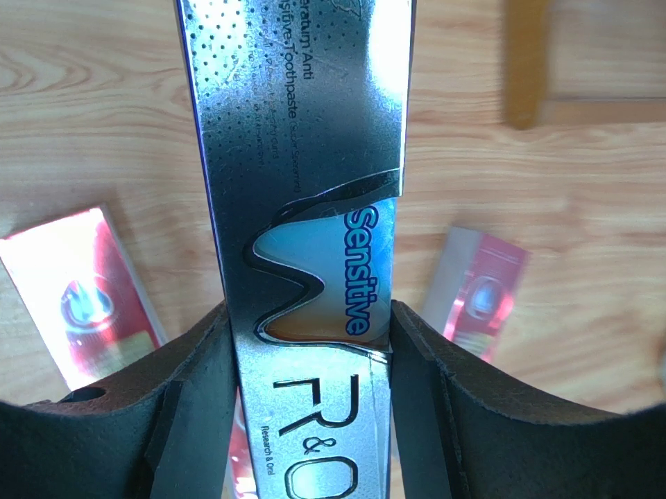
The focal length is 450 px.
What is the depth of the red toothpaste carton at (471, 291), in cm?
37.4
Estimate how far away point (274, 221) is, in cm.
11.2
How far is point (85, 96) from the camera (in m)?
0.268
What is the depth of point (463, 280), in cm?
35.2
